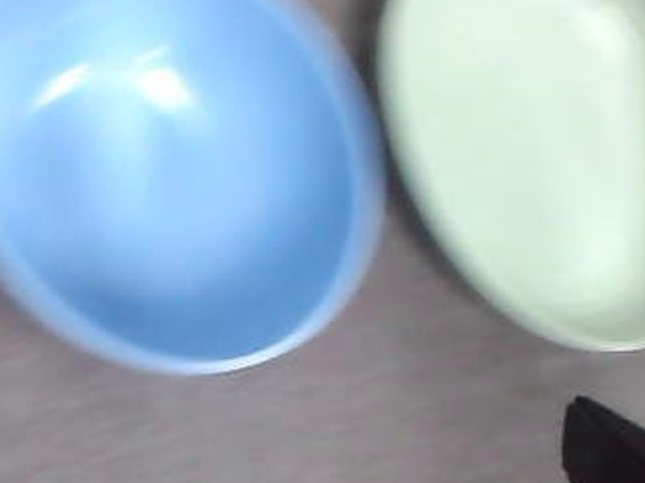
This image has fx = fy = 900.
- How far does the hand have to reach forward to get level with the green plate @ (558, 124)?
- ~30.7 cm
- In which direction and by how much should the end effector translate sideways to align with the blue bowl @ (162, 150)?
- left by 2.6 cm
- Quick check: fingertips to the blue bowl, along the approach axis, how far?
- ~20.1 cm
- Do I correct left or right to get aligned with the green plate?
- right
